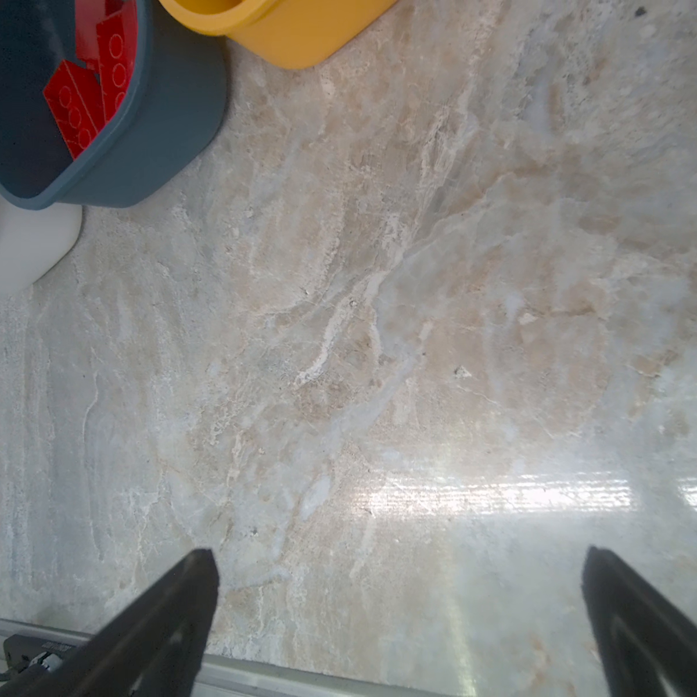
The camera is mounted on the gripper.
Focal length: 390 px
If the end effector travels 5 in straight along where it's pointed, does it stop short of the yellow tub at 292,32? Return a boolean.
True

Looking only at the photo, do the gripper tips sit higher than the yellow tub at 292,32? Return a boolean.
False.

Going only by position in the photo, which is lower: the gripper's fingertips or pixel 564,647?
Pixel 564,647.

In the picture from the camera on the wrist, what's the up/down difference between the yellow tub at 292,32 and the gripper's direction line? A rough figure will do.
Up: 5 in.

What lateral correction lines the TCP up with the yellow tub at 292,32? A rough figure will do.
Left: 2 in.

